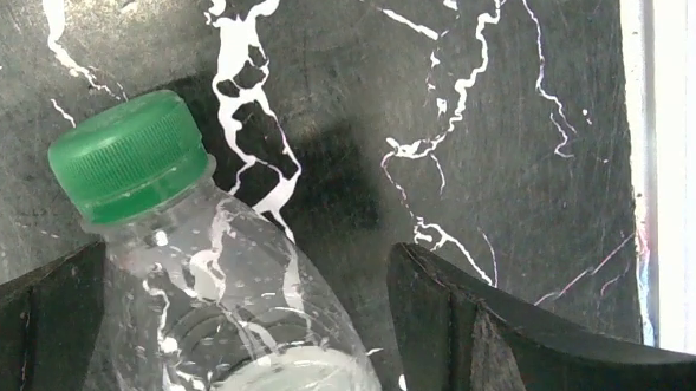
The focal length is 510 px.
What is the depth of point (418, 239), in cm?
16.6
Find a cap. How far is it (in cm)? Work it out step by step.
Pixel: (130, 158)
Edge pixels: (65, 191), (195, 126)
Size in the image = √((195 − 65)² + (191 − 126)²) = 145 px
True size ≈ 3.5 cm
Depth = focal length × true size ÷ size in the image = 510 × 3.5 ÷ 145 = 12.3 cm
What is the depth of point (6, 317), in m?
0.089
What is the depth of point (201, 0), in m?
0.133
